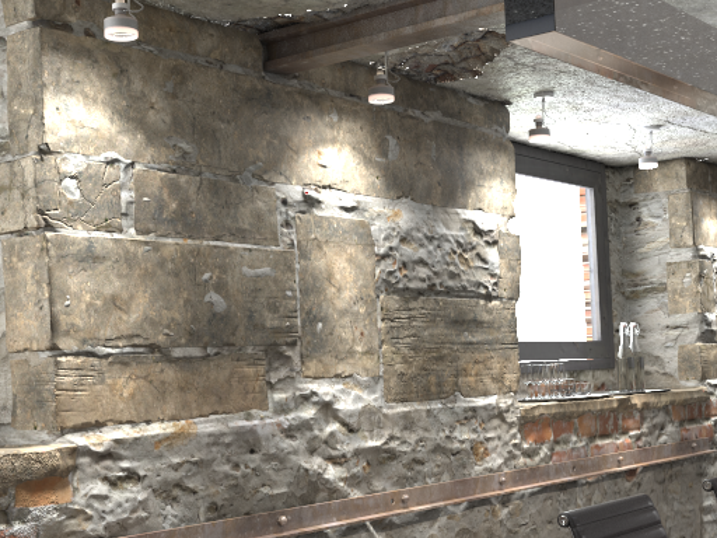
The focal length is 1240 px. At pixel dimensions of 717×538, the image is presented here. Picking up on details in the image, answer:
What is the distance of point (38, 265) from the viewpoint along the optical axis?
2.84 m

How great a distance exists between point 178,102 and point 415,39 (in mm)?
630

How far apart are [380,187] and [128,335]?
1136mm

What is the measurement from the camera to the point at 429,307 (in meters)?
3.99

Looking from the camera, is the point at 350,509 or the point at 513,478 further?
the point at 513,478

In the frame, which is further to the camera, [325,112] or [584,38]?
[325,112]

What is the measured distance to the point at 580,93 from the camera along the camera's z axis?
14.3 feet

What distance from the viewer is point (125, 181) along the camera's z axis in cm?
304

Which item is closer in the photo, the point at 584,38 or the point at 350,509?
the point at 584,38

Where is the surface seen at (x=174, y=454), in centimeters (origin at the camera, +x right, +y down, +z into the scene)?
(-45, 46, 306)

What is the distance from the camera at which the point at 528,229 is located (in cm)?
531

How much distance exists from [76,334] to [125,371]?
0.17 m

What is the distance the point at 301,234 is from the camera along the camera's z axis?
3.53 meters

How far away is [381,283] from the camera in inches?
150

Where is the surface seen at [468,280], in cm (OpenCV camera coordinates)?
(37, 4, 416)

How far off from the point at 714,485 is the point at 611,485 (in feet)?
3.74

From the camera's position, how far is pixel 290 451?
339 centimetres

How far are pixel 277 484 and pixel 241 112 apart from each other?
1.01 metres

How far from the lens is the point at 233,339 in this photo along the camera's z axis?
3.26 metres

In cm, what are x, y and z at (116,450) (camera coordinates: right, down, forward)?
(-57, 43, 292)

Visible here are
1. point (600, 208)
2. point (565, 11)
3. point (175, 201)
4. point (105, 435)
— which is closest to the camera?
point (565, 11)

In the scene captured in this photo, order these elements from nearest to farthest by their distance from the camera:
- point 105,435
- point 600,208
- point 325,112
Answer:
point 105,435 < point 325,112 < point 600,208

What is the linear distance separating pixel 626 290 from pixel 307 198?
9.20 ft
